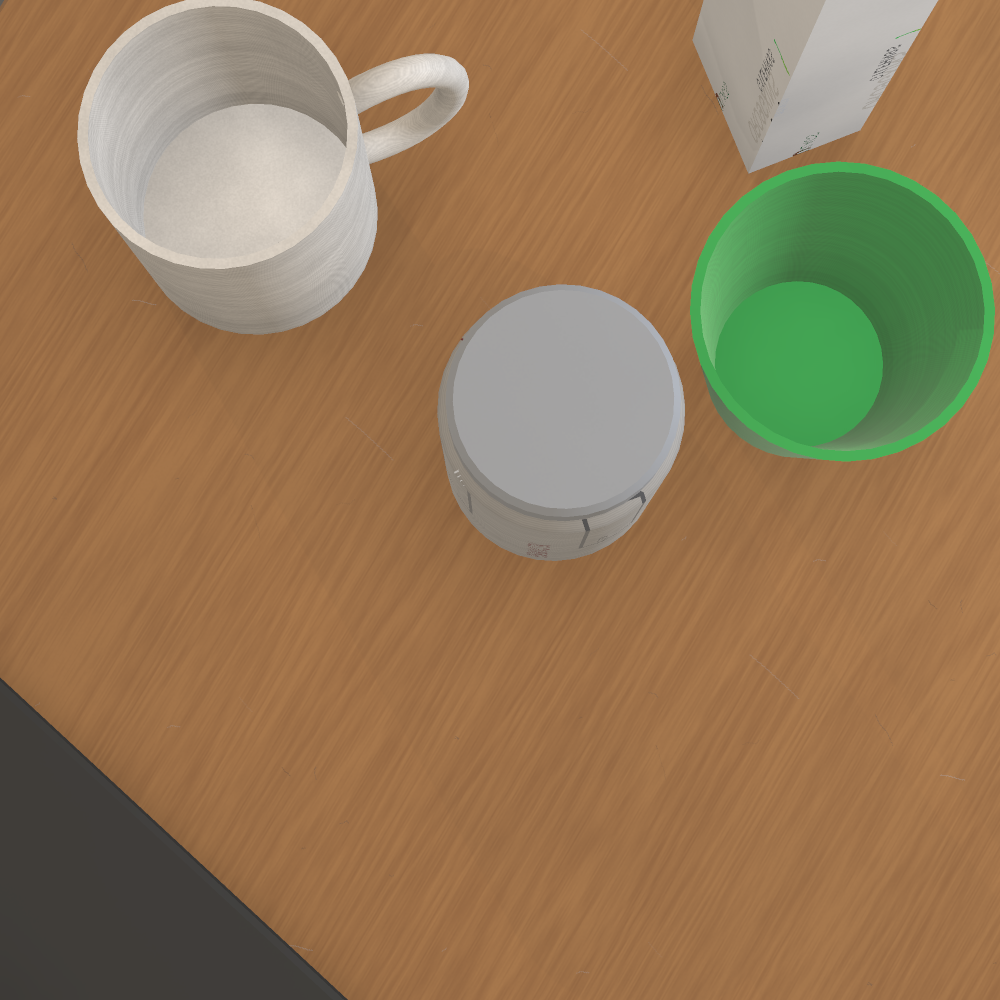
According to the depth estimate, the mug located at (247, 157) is sixty-seven centimetres from the camera.
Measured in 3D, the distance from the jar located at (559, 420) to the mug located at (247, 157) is eighteen centimetres.
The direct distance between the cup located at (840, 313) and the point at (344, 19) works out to nineteen centimetres.
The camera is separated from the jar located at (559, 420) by fifty-five centimetres.
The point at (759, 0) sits fifty-eight centimetres from the camera.
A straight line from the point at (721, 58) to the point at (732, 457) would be thirteen centimetres long.
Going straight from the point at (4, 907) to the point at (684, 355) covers twenty-eight centimetres.
